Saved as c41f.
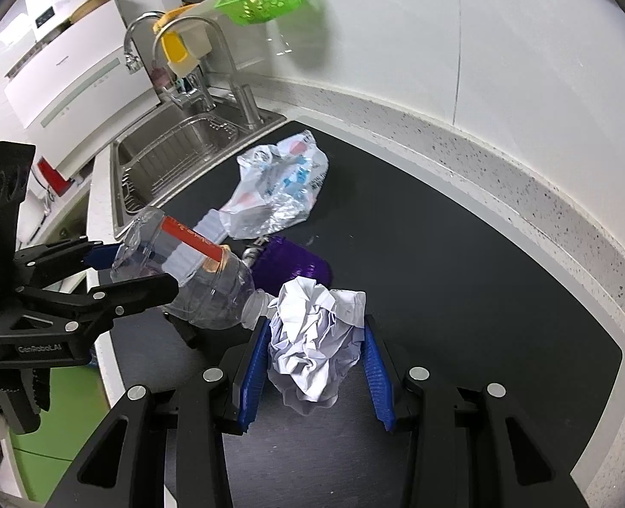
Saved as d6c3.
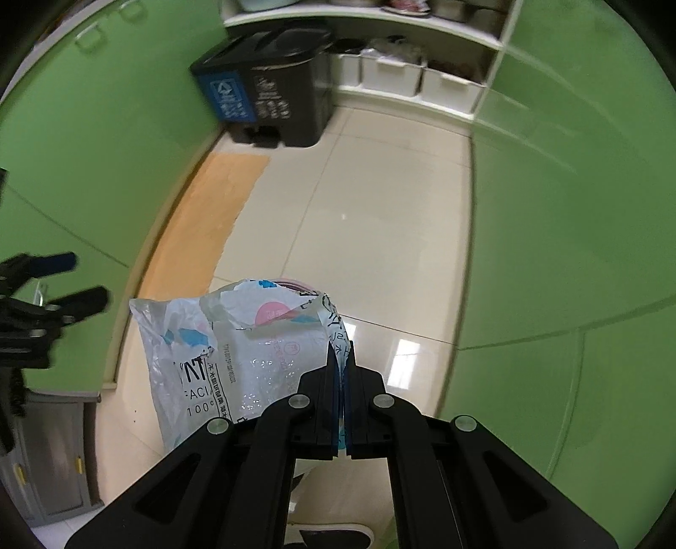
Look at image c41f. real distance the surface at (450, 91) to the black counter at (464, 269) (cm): 21.1
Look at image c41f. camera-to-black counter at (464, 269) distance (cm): 23.4
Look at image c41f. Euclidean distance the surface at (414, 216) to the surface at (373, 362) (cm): 22.6
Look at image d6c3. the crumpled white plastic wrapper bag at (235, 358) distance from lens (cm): 12.4
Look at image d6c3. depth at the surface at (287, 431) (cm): 6.5
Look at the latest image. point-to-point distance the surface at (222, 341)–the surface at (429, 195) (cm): 73.3
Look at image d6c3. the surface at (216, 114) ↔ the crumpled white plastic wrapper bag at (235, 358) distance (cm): 90.3
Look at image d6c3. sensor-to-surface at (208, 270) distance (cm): 66.6
